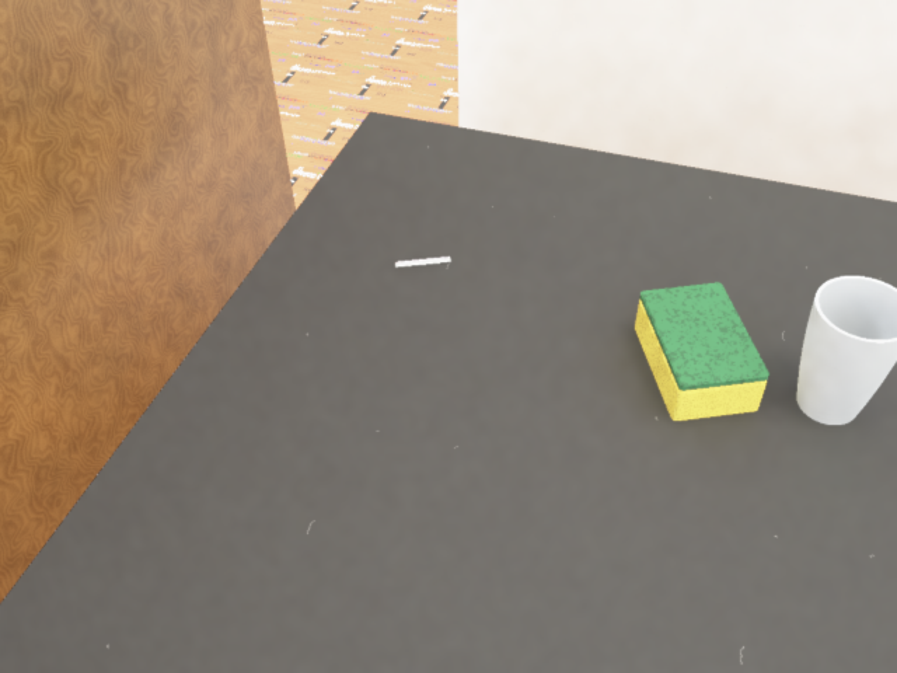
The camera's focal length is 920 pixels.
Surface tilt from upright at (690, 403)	0 degrees
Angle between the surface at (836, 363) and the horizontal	85 degrees
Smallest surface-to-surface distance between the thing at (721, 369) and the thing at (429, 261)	14.5 cm
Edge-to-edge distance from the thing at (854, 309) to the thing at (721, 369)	2.2 cm
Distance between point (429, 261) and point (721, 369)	23.0 cm
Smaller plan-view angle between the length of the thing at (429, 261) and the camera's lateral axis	7 degrees
